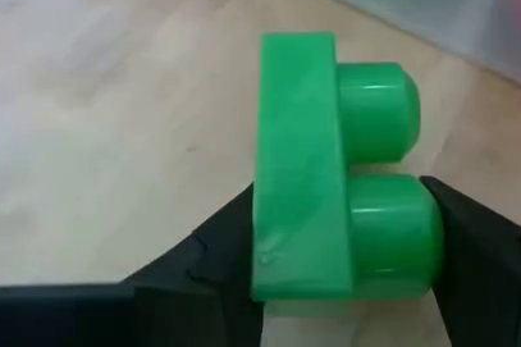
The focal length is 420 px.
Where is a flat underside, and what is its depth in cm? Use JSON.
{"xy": [273, 264], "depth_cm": 7.5}
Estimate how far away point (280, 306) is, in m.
0.082
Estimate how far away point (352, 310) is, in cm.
10.8
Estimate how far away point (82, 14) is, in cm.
16.2
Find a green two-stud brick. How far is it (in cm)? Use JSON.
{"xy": [330, 205], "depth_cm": 8.0}
